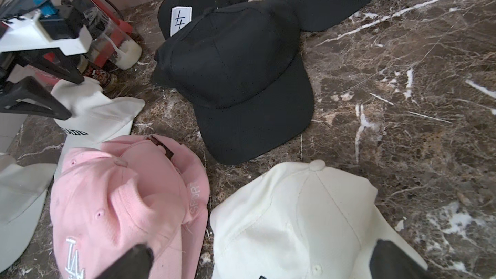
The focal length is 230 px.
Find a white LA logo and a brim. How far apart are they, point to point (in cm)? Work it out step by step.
White LA logo: pixel (76, 276), depth ≈ 20.9 cm
Brim: pixel (244, 130), depth ≈ 30.8 cm
Offset across the image ≈ 18.8 cm
Depth offset = 30.8 - 20.9 = 9.9 cm
Total distance = √(offset across the image² + depth offset²) = √(18.8² + 9.9²) = 21.2 cm
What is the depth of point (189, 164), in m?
0.321
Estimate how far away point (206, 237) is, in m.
0.289
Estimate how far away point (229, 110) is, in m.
0.327
